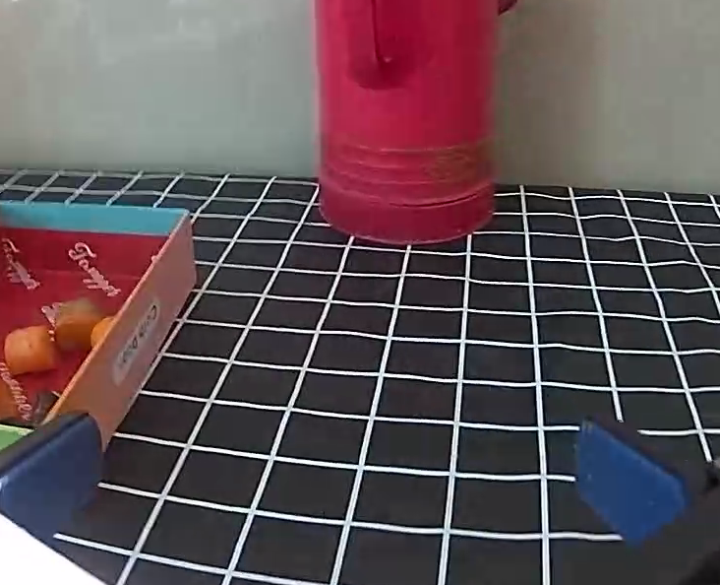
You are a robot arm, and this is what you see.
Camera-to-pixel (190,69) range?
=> 68.0 cm
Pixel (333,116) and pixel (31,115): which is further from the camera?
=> Pixel (31,115)
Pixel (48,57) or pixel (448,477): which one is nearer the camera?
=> Pixel (448,477)
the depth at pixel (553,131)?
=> 65.8 cm
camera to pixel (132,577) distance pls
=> 30.2 cm
